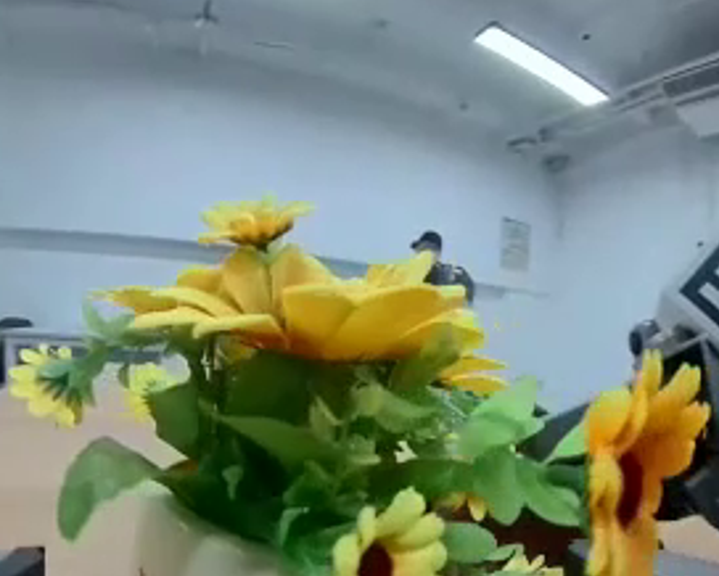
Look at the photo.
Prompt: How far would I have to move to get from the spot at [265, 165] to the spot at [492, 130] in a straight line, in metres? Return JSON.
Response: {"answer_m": 2.51}

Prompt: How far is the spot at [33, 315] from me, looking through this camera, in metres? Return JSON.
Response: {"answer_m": 2.54}

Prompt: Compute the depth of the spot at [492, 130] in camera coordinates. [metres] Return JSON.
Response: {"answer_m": 4.24}

